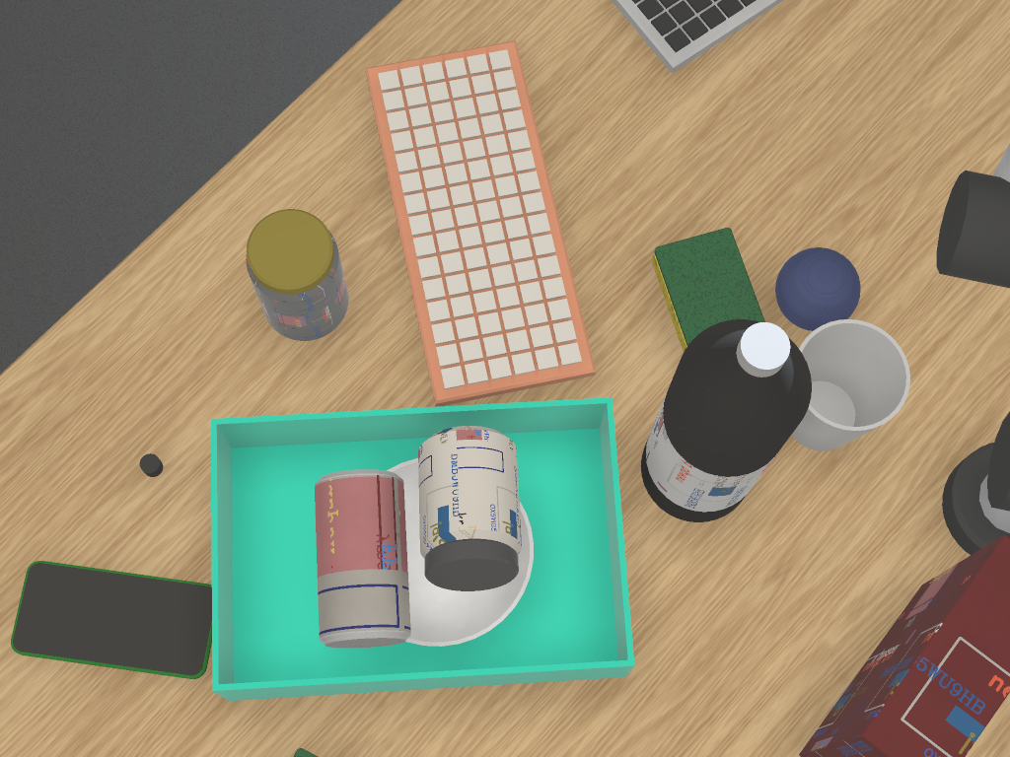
Which is nearer in depth, the jar @ (297,274) or point (15,29)?
Answer: jar @ (297,274)
In this picture, how far from the camera is the phone @ (114,620) (m)? Number only.
Answer: 1.19
Tell me the distance from the camera to point (531,516). Use m. Number only.
Answer: 1.23
